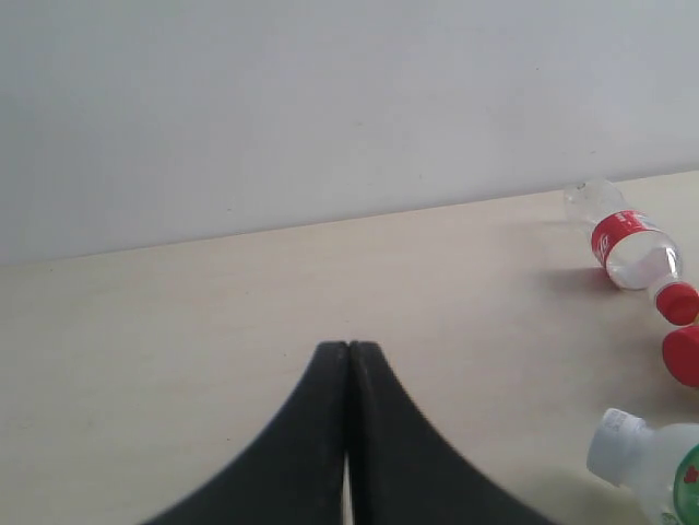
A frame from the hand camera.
What sign is the bottle seen at (639, 256)'s horizontal offset from centre if rightward counts as positive, negative or positive?
[A] negative
[B] positive
-> B
To put the bottle seen at (639, 256) dead centre, is aiming the camera a bit more to the right the correct fix?
[A] yes
[B] no
-> A
